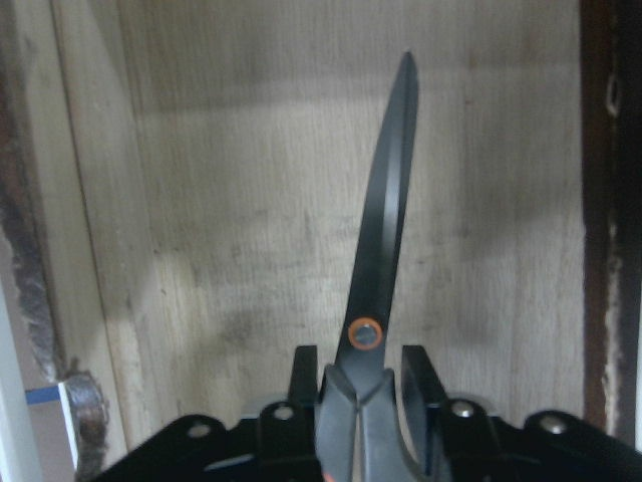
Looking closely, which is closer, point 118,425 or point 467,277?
point 118,425

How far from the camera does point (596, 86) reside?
0.125m

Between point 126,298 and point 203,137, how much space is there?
2.75 inches

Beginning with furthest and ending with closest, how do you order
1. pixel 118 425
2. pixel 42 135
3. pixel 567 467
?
pixel 118 425
pixel 42 135
pixel 567 467

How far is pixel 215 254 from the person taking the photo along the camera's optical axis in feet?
0.638

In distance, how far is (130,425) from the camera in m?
0.156

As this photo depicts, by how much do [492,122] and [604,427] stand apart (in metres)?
0.124

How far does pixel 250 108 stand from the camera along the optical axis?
7.37 inches

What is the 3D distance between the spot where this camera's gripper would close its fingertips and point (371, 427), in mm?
22

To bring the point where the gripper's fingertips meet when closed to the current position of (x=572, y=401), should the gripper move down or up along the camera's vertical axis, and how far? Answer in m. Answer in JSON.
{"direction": "down", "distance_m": 0.021}

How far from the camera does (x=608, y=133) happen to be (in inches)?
4.85

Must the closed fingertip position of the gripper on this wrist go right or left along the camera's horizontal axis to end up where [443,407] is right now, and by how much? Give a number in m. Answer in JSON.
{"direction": "right", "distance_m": 0.018}

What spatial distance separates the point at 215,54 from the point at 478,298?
15.4 centimetres

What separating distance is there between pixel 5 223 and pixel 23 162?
0.017 m

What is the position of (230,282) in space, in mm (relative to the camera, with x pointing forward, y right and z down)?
(197, -40, 18)

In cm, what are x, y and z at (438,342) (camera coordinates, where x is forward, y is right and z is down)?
(21.5, 5.2, 4.8)

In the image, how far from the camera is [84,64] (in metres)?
0.147

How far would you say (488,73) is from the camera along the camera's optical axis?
19.8cm

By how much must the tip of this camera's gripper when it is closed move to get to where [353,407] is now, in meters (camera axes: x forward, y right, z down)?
(-0.023, -0.003, -0.009)

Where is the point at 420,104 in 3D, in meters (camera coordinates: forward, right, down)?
(0.196, 0.040, -0.057)

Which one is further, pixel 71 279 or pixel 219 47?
pixel 219 47

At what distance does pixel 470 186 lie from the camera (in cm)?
20.4

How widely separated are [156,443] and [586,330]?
125 millimetres

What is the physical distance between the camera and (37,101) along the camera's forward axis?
12.6 cm

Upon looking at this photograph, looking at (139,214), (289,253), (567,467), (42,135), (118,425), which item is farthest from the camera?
(289,253)

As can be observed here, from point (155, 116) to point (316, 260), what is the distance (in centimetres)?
8.7

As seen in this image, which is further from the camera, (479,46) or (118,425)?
(479,46)
